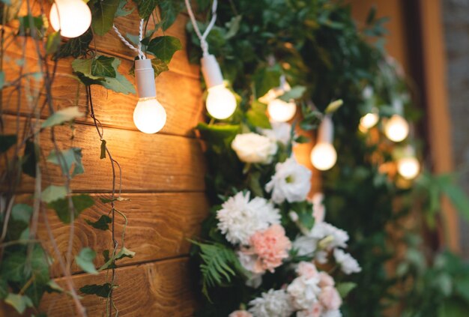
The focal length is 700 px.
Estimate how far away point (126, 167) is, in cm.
88.9
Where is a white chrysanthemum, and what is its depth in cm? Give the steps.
Location: (246, 217)
Edges: (218, 225), (277, 209)
Size in the image = √((277 − 218)² + (225 − 209)²) = 61 px
Physical size ≈ 8.2 cm
Depth = focal length × physical size ÷ size in the image = 700 × 8.2 ÷ 61 = 94.1 cm
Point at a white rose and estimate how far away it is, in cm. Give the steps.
Location: (254, 148)
Edges: (231, 144), (276, 152)
Size in the image = √((276 − 231)² + (152 − 144)²) = 46 px
Physical size ≈ 6.3 cm
Depth = focal length × physical size ÷ size in the image = 700 × 6.3 ÷ 46 = 95.9 cm
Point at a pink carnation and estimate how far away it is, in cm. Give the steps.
Location: (269, 248)
Edges: (258, 272), (279, 225)
Size in the image = √((279 − 258)² + (272 − 225)²) = 51 px
Physical size ≈ 6.9 cm
Depth = focal length × physical size ÷ size in the image = 700 × 6.9 ÷ 51 = 94.7 cm
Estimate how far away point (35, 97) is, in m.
0.790
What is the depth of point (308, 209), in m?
1.034
